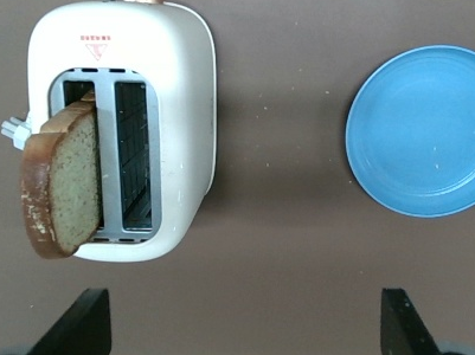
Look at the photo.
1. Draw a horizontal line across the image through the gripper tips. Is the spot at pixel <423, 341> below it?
Yes.
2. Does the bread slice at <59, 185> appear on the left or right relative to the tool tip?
The bread slice at <59, 185>? left.
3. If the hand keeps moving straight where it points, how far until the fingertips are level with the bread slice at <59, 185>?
Close to 15.8cm.
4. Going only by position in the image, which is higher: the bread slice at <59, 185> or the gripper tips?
The bread slice at <59, 185> is higher in the image.
